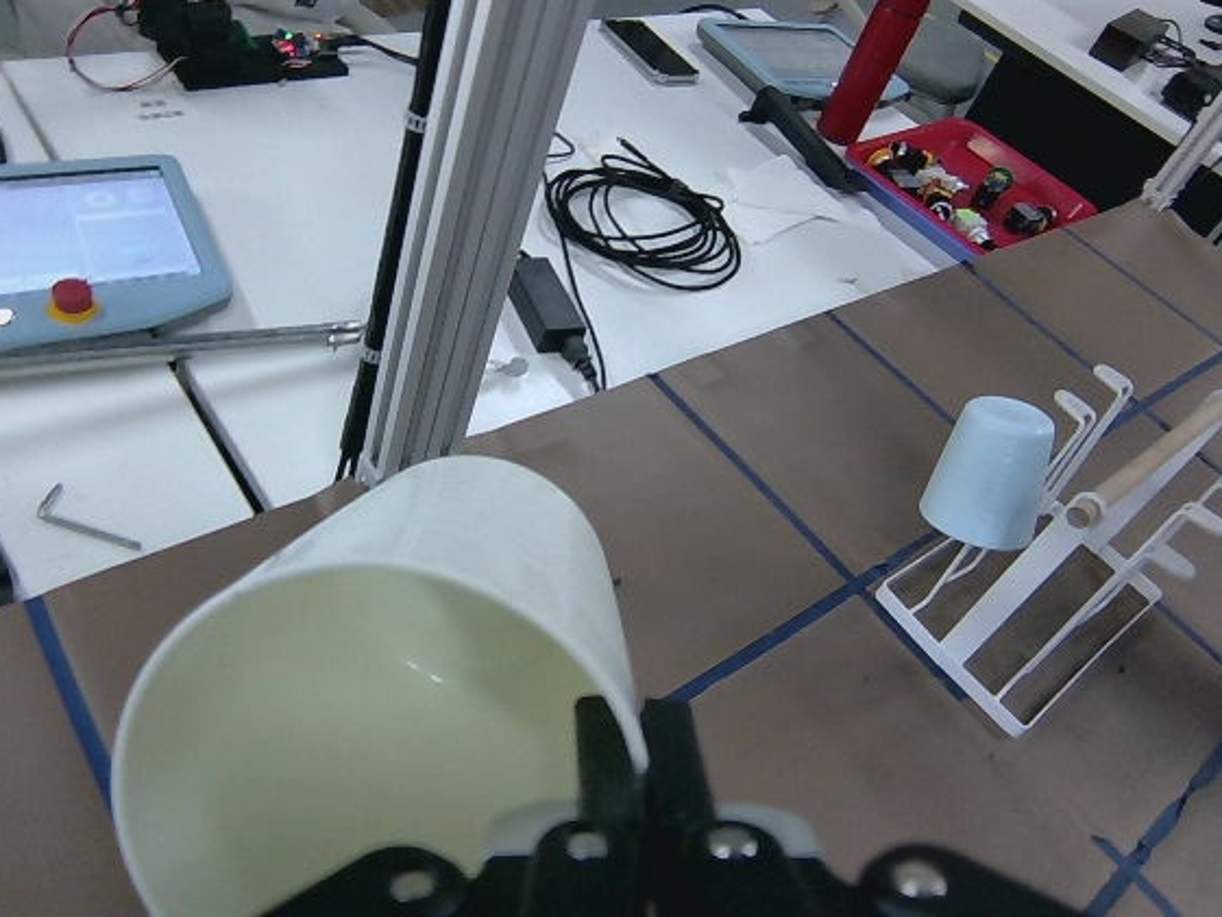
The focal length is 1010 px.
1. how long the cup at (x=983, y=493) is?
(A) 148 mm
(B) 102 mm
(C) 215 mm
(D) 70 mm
(B)
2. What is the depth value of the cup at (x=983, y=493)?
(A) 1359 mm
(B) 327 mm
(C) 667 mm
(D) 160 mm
(C)
